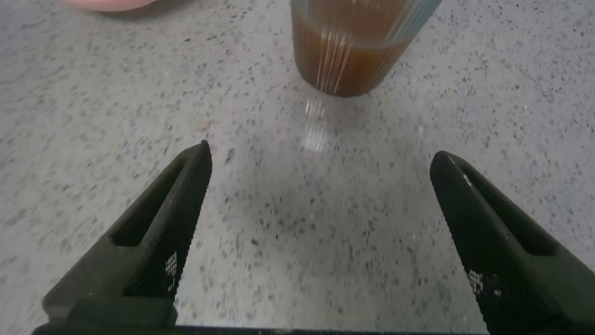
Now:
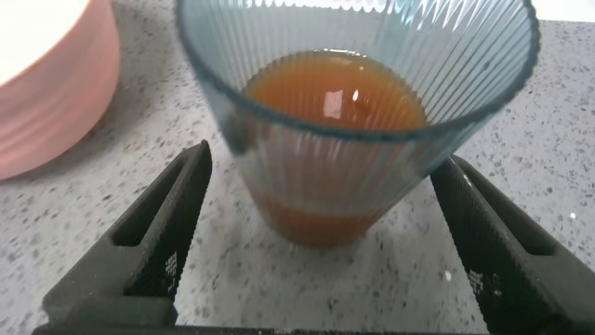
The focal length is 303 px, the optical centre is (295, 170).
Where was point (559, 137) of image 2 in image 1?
[542, 49]
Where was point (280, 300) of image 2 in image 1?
[303, 122]
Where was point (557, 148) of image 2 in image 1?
[536, 57]
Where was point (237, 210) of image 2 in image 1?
[281, 62]
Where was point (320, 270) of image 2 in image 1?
[333, 109]
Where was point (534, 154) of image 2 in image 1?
[515, 59]
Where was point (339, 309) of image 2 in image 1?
[341, 134]
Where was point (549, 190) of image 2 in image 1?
[516, 86]
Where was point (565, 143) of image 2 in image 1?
[545, 54]
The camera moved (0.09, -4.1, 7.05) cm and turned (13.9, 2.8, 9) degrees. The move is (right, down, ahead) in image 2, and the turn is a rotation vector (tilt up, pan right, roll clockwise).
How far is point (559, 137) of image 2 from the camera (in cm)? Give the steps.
Same point in image 1: (542, 49)
Lens distortion: small
With the camera's turn undone = (542, 49) rotated by (-13.9, -2.8, -9) degrees = (488, 99)
Disparity in x = 488 - 559 = -71 px
Pixels from centre = 488 - 295 = 193 px
Depth = (focal length · move right - pixels from centre · move ahead) / disparity = (303 · 0.09 - 193 · 7.05) / (-71) = (27.27 - 1360.65) / (-71) = -1333.38 / (-71) = 18.8 cm
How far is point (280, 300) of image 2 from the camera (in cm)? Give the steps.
Same point in image 1: (303, 122)
Lens distortion: small
With the camera's turn undone = (303, 122) rotated by (-13.9, -2.8, -9) degrees = (286, 196)
Disparity in y = 196 - 300 = -104 px
Pixels from centre = 196 - 170 = 26 px
Depth = (focal length · move down - pixels from centre · move ahead) / disparity = (303 · (-4.1) - 26 · 7.05) / (-104) = (-1242.3 - 183.3) / (-104) = -1425.6 / (-104) = 13.7 cm
